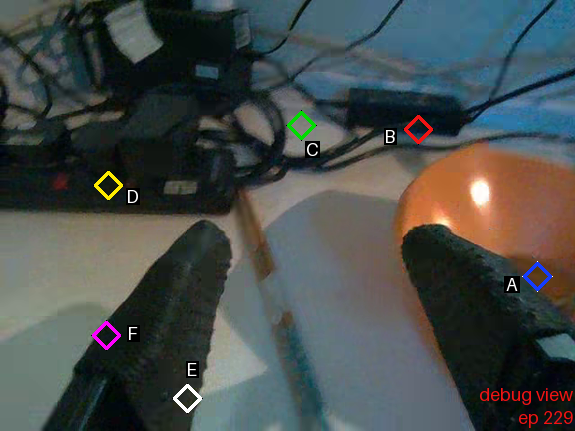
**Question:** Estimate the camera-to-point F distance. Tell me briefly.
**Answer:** Maybe 63 mm.

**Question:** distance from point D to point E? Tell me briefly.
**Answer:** Around 234 mm, point to point.

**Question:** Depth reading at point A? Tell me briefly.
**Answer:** About 243 mm from the camera.

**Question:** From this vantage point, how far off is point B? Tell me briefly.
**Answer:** Roughly 399 mm from the viewpoint.

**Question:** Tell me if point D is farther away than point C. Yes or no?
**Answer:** No.

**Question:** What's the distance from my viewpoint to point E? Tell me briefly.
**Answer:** About 68 mm.

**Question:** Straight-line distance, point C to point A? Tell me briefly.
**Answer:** They're about 267 mm apart.

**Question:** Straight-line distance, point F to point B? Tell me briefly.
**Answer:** roughly 394 mm

